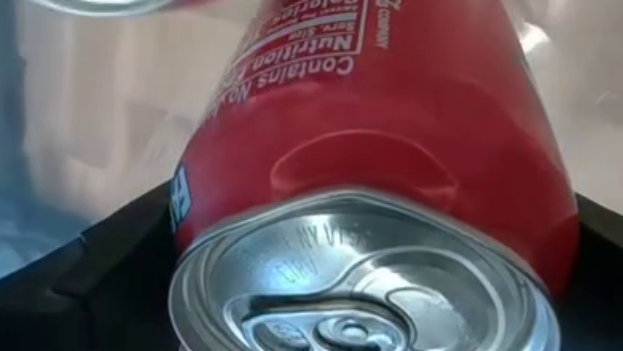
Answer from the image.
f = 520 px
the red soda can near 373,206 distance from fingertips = 4.7cm
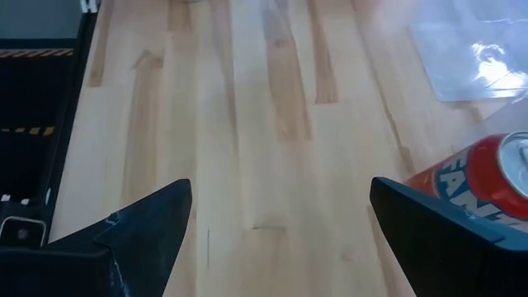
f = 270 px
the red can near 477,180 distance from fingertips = 16.1cm
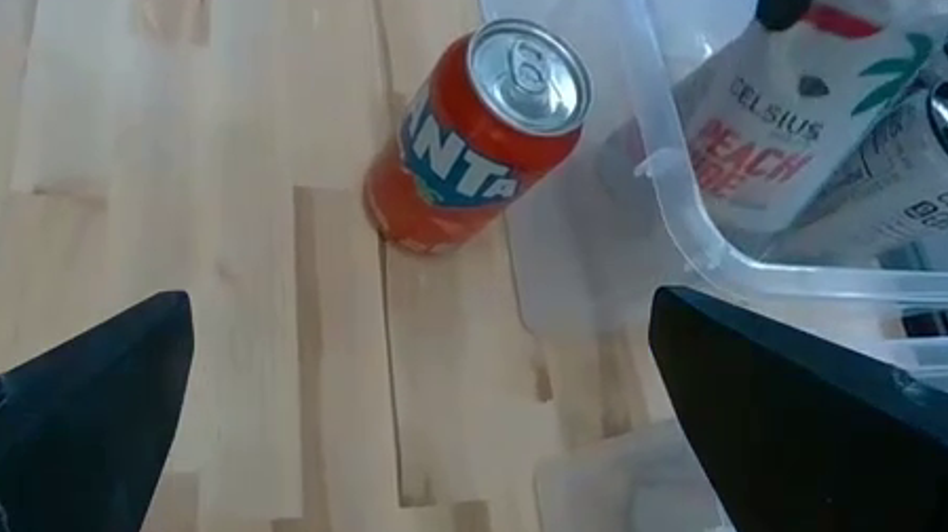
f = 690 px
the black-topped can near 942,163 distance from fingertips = 27.6cm
